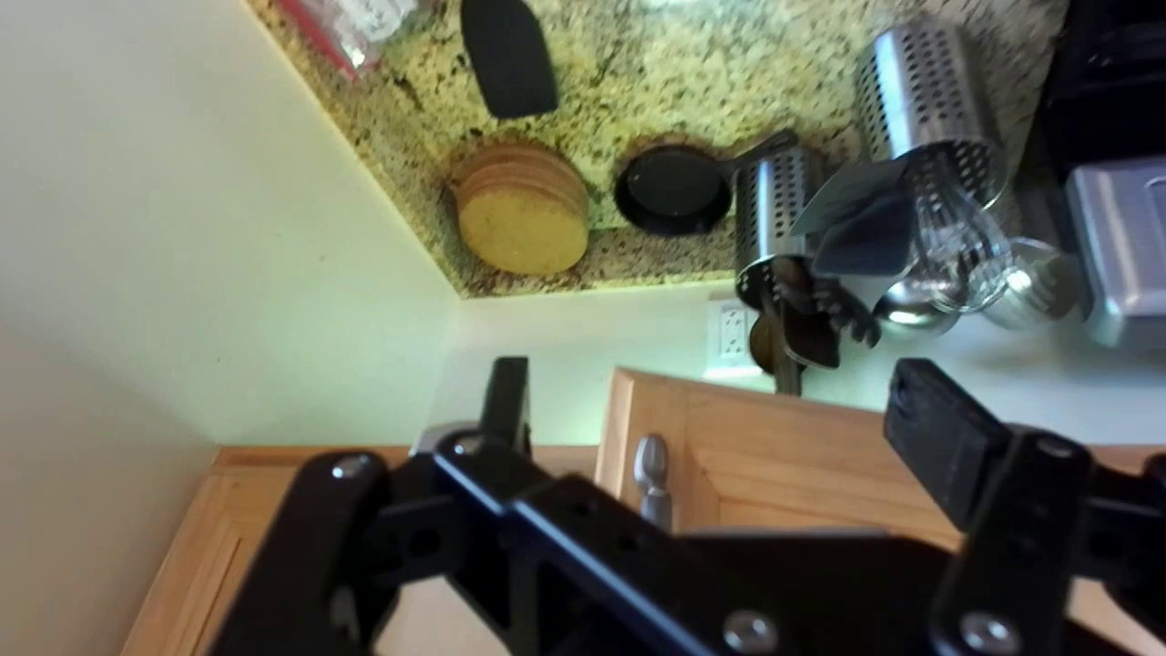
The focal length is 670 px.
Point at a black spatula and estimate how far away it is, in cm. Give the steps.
Position in the image: (520, 76)
Endpoints: (472, 65), (544, 45)
Span in the image = sqrt((544 - 472)**2 + (65 - 45)**2) = 75 px
True span ~ 9.1 cm
Depth = focal length * true span / span in the image = 670 * 9.1 / 75 = 81.3 cm
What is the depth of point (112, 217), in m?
0.524
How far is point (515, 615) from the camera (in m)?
0.101
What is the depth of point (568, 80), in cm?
79.7
